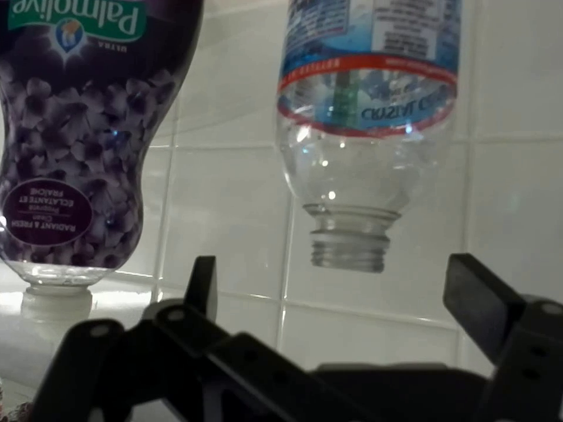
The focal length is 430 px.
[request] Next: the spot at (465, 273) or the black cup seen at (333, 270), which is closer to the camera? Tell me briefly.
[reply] This image doesn't seem to have a black cup in it.
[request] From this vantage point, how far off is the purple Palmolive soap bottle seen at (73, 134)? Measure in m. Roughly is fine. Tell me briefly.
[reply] Roughly 0.18m.
